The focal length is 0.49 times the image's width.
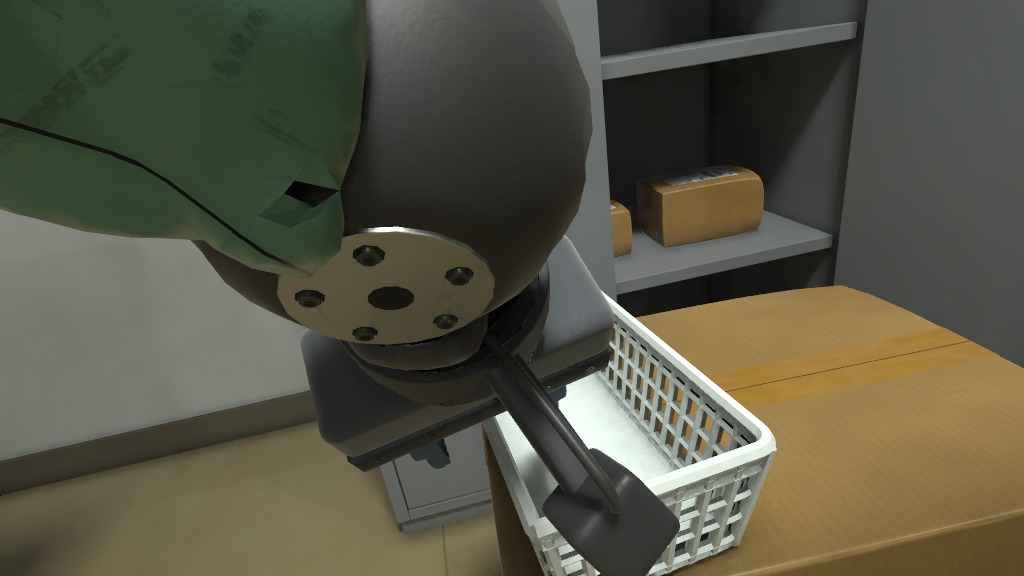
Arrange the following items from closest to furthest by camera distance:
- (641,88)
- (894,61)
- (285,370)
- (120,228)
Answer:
(120,228) < (894,61) < (641,88) < (285,370)

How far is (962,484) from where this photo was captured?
0.942ft

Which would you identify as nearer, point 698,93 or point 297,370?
point 698,93

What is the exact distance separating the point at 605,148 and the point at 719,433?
21.87 inches

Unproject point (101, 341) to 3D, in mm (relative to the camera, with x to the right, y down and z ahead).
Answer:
(-932, 122, 1166)

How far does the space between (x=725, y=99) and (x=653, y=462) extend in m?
1.061

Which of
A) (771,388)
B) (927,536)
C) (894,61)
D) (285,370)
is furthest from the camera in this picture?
(285,370)

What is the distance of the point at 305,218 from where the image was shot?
7.1 cm

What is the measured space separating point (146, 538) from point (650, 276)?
1134 millimetres

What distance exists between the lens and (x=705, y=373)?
41.3 cm

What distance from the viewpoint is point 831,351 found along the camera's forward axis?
41.6 centimetres

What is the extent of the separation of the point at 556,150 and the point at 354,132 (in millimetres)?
35

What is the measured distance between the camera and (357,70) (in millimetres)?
64

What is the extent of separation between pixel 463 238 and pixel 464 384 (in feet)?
0.247

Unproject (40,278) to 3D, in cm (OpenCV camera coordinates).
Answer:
(-100.3, -2.0, 109.2)

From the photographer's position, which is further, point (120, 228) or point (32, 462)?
point (32, 462)

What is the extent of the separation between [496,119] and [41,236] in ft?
4.548

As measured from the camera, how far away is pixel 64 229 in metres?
1.066

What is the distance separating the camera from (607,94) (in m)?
1.164

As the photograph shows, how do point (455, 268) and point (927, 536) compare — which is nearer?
point (455, 268)

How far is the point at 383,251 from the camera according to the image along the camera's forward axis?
7.9 centimetres

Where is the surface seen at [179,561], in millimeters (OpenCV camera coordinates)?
(-638, 525, 985)

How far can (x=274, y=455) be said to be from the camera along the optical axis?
1.236 m
